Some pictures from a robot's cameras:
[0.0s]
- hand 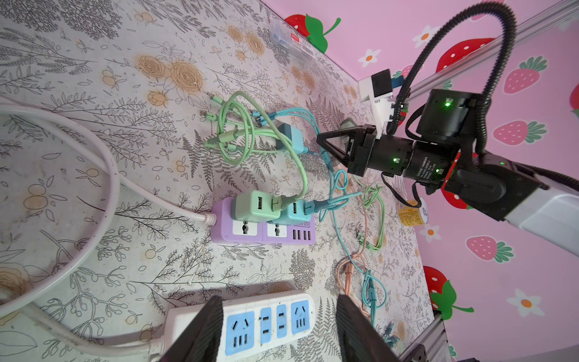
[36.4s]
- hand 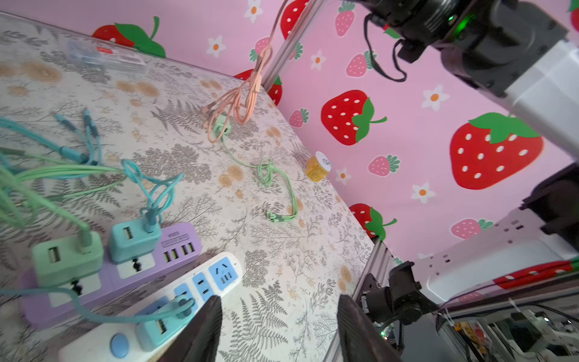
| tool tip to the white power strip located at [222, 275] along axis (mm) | 146 |
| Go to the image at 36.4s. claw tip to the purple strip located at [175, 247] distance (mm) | 221 |
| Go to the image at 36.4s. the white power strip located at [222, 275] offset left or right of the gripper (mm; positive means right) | -80 |
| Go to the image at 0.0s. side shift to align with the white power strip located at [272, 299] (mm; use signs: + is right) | -8 |
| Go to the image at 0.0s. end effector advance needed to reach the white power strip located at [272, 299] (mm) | 108 |
